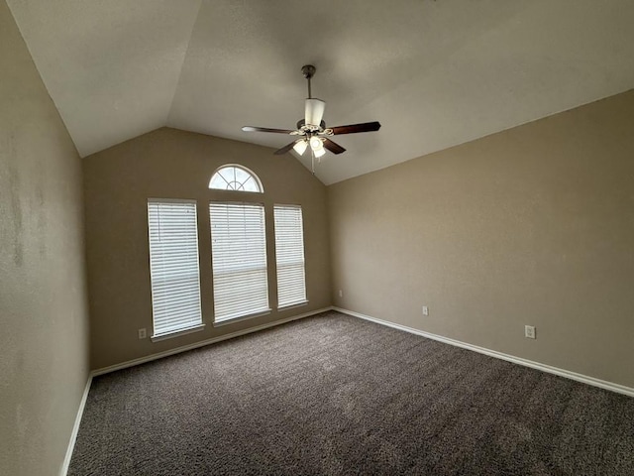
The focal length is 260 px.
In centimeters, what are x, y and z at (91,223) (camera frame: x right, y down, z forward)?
(-249, -16, 293)

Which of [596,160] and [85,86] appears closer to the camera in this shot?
[85,86]

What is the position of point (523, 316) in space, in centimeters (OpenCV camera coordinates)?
(219, 84, 281)

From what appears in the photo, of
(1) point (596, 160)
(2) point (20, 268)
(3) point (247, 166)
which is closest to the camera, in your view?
(2) point (20, 268)

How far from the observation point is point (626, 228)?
7.28 ft

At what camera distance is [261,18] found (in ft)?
6.05

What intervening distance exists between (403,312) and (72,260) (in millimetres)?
3905

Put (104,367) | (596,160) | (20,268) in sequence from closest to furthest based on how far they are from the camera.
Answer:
(20,268), (596,160), (104,367)

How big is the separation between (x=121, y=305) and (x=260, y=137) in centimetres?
281

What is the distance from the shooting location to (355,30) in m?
1.98

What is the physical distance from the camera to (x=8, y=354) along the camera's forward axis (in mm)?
1060

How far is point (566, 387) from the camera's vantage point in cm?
236

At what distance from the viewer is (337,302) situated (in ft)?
16.6

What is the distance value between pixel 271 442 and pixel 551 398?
2.32 metres

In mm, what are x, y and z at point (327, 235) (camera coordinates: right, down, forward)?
(202, -48, 5141)

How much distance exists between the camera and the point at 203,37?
1.95m

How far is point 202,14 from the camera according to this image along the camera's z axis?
5.71 feet

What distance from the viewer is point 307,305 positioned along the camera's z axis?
4.76 m

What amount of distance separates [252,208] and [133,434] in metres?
2.91

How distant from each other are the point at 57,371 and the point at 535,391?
3.66 m

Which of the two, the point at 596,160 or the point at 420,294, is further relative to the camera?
the point at 420,294

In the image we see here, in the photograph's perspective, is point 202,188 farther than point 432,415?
Yes

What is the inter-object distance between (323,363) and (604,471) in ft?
7.13
